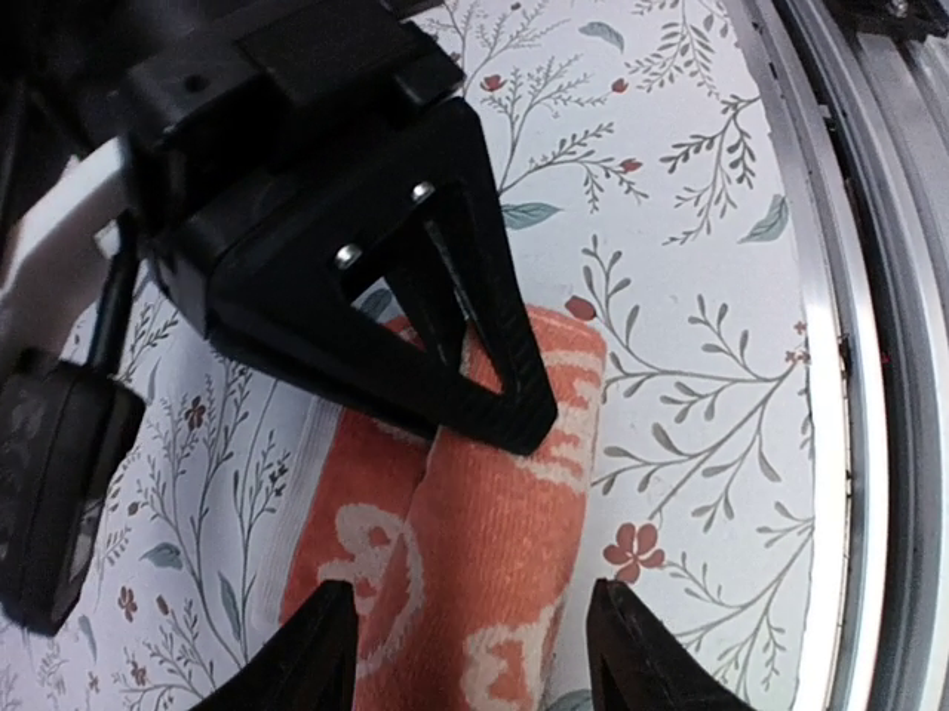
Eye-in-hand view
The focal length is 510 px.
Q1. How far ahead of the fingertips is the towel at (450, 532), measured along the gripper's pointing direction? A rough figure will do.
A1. ~0.02 m.

